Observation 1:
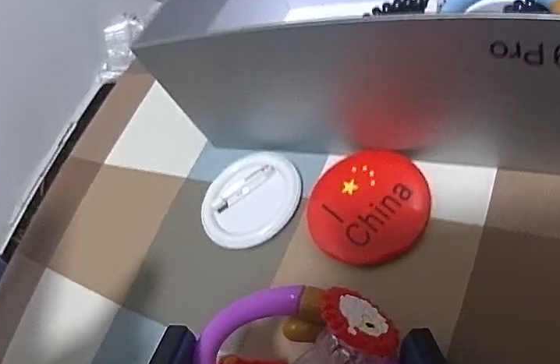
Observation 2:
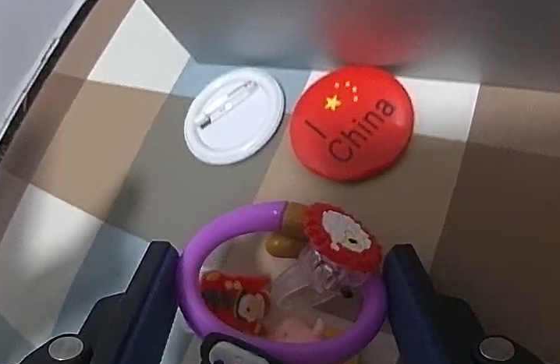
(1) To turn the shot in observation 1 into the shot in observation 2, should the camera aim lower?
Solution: Yes
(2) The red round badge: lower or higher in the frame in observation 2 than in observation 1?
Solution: Higher
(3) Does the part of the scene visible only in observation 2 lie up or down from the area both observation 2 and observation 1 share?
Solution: Down
